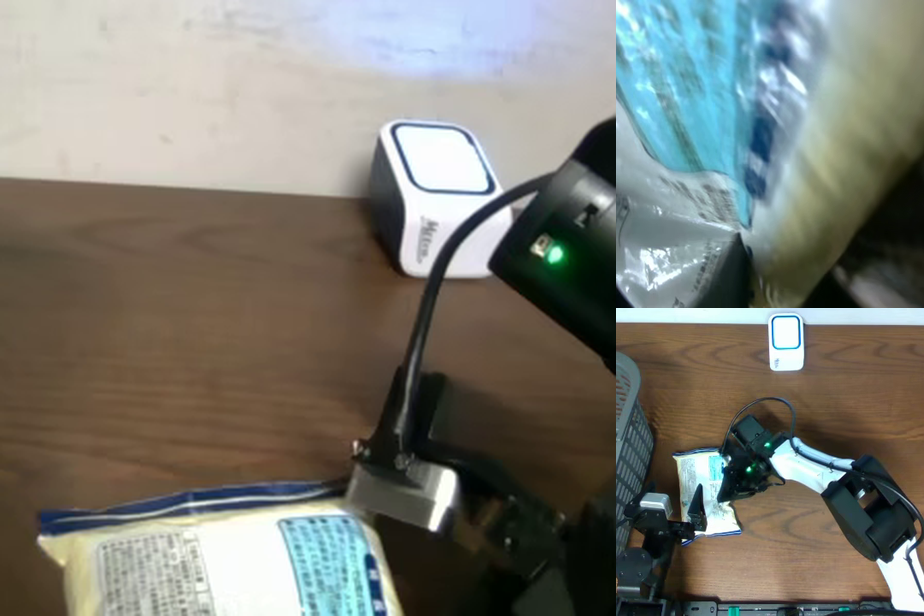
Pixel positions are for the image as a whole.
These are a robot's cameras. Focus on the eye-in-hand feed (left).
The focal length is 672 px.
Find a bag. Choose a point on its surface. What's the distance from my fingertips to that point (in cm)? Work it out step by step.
Where the fingertips would meet: at (236, 541), depth ≈ 9.5 cm
Bag: at (239, 592), depth ≈ 23.0 cm
Forward = object depth − fingertip depth = 23.0 − 9.5 = 13.5 cm
Right of the fingertips ≈ 0.0 cm
Down from the fingertips ≈ 6.5 cm
Total distance = √(forward² + right² + down²) = √(13.5² + 0.0² + 6.5²) = 15.0 cm
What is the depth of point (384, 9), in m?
0.526
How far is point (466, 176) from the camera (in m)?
0.501
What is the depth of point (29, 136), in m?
0.553
